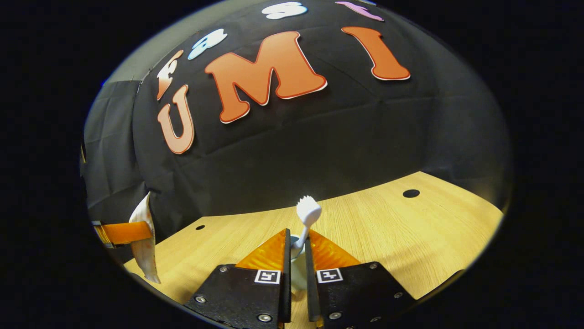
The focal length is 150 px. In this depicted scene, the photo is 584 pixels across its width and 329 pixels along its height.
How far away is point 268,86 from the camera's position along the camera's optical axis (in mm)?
394

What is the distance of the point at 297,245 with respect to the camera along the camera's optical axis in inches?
4.70

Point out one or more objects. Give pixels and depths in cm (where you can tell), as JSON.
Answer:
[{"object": "desk", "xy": [388, 228], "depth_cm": 23.8}, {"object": "toothpaste tube", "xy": [143, 242]}, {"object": "toothbrush", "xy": [308, 211], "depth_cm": 11.2}]

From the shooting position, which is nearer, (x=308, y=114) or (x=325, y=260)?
(x=325, y=260)

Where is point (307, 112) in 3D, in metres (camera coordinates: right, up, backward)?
(0.046, 0.195, -0.414)

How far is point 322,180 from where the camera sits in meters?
0.498

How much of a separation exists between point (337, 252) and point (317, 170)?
40.1cm

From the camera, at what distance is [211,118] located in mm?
475

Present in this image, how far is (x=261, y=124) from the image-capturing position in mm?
456

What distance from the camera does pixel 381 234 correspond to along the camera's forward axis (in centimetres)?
23.0

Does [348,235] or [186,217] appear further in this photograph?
[186,217]

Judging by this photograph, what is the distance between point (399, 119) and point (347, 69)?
9.60 inches

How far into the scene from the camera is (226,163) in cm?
54.1

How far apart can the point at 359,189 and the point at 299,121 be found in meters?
0.337

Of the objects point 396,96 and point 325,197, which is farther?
point 325,197

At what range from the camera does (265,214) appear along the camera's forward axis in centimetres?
56.1

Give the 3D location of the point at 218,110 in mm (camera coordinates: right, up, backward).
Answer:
(-277, 245, -458)

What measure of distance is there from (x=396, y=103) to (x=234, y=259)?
0.695m
